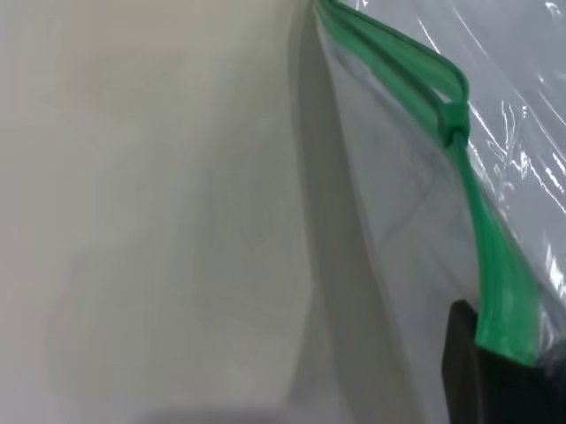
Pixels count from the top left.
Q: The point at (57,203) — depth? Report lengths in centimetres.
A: Around 23.3 centimetres.
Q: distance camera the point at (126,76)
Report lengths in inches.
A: It's about 10.3 inches away.
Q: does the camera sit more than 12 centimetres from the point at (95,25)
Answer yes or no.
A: yes
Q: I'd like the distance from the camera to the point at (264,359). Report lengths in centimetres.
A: The depth is 22.0 centimetres.
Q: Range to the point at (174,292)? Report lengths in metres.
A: Around 0.222 metres.
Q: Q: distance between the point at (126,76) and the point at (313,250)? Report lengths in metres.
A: Straight line: 0.123 metres.
